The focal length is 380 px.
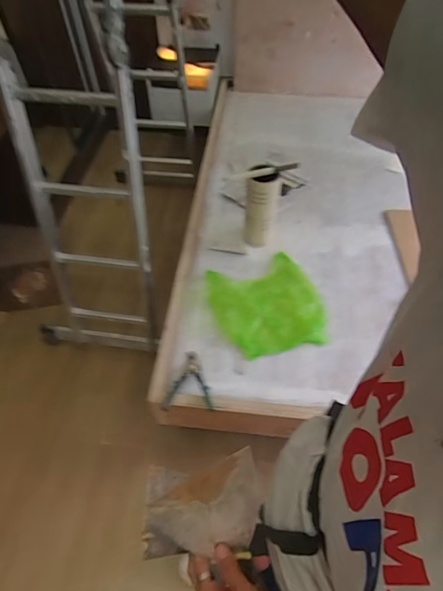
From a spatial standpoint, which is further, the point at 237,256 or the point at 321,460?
the point at 237,256

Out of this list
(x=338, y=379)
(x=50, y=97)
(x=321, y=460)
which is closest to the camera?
(x=321, y=460)

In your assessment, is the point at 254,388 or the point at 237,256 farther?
the point at 237,256

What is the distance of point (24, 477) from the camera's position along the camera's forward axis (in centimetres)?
134.8

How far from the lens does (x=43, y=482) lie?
52.76 inches

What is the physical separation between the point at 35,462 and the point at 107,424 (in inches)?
10.96

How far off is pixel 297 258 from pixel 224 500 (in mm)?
1178

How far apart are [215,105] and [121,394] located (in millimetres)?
1819

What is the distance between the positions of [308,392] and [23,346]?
1.193 m

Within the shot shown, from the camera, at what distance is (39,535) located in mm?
1251

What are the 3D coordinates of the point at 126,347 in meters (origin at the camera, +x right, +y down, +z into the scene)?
(-0.402, 0.221, 1.598)

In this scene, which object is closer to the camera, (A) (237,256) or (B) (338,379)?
(B) (338,379)

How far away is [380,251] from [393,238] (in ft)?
0.399

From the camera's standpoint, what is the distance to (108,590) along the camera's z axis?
46.55 inches

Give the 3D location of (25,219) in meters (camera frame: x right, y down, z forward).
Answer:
(-0.964, -0.371, 1.852)

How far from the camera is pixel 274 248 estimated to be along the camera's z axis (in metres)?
1.515

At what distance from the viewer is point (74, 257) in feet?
4.409

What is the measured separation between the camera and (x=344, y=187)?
6.172 feet

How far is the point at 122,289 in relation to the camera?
1.893 meters

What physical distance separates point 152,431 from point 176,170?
1.521 meters

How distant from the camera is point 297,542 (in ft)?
1.359

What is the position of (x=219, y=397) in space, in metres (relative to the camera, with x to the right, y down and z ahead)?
(-0.007, 0.298, 1.106)

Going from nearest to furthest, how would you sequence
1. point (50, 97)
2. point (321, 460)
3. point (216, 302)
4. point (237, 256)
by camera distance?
1. point (321, 460)
2. point (50, 97)
3. point (216, 302)
4. point (237, 256)
